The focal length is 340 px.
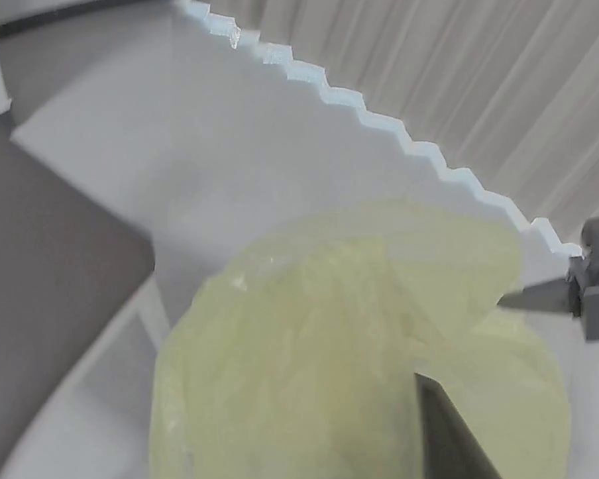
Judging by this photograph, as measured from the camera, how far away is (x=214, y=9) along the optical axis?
160.1 centimetres

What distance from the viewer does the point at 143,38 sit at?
1447mm

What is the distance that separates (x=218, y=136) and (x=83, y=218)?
0.864 meters

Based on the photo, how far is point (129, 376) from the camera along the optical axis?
0.675m

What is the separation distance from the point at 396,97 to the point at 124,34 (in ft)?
4.295

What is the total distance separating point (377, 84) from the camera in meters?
1.298

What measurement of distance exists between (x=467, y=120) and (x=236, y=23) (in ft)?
4.052

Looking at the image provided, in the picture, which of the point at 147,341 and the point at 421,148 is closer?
the point at 147,341

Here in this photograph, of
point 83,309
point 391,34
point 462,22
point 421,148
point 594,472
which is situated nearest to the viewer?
point 83,309

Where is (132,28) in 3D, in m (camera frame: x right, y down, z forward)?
(-0.879, -0.989, 1.486)

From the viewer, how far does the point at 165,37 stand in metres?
1.493

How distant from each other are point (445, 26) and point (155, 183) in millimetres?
1125

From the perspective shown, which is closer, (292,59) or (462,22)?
(462,22)

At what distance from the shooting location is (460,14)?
0.964 m

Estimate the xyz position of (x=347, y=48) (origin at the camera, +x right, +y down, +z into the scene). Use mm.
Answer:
(166, -783, 1274)

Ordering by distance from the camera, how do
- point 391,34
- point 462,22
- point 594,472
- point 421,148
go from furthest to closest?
point 421,148 → point 391,34 → point 462,22 → point 594,472

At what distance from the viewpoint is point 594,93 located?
0.778 m

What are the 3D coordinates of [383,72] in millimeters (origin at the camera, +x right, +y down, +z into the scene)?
(313, -666, 1240)

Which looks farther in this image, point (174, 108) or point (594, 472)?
point (174, 108)

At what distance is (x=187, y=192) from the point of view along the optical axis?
98.2 centimetres

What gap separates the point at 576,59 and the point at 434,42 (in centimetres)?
53.1

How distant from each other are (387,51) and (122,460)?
1.468 m

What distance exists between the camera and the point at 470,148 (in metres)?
1.192
